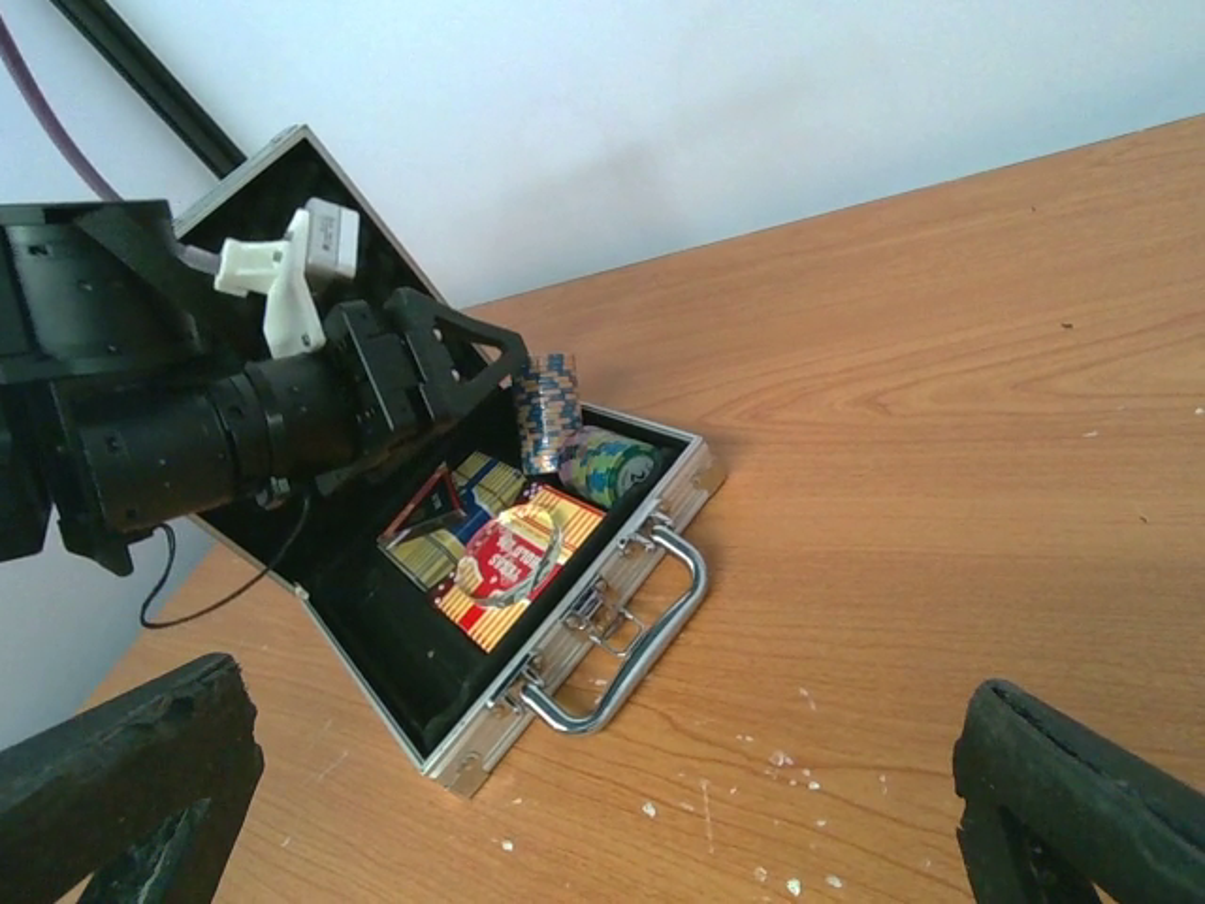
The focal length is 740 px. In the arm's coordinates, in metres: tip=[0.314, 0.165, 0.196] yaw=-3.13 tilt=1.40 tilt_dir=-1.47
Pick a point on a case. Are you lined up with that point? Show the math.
Case: pixel (454, 701)
Going straight down, the gripper lands: below the image
Gap right in the image ≈ -0.167 m
Gap up in the image ≈ 0.133 m
Image right, in the arm's axes = (cos(yaw), sin(yaw)) = (cos(-3.13), sin(-3.13)) = (-1.000, -0.012)
Image up, in the arm's axes = (-sin(yaw), cos(yaw)) = (0.012, -1.000)
Move = gap right · image right + gap up · image up = -0.167 · (-1.000, -0.012) + 0.133 · (0.012, -1.000) = (0.169, -0.131) m
New position = tip + move = (0.314, 0.165) + (0.169, -0.131) = (0.483, 0.034) m
Distance to move = √(0.169² + (-0.131)²) = 0.214 m
Lined up (within 0.02 m)? 0.214 ≥ 0.02, so no
